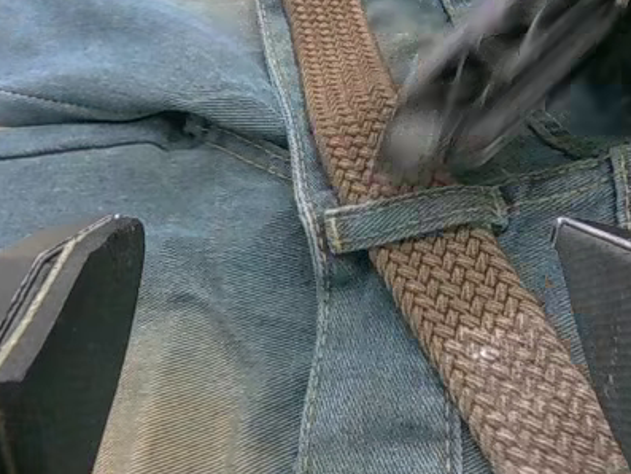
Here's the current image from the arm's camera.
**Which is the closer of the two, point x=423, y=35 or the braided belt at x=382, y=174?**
The braided belt at x=382, y=174.

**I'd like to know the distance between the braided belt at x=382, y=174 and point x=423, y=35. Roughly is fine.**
About 7 centimeters.

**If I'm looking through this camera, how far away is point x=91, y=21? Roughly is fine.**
About 23 centimeters.

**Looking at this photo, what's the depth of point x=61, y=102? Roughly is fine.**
About 22 centimeters.

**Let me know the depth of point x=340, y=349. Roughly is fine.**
About 17 centimeters.

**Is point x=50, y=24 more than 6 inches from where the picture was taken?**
Yes.

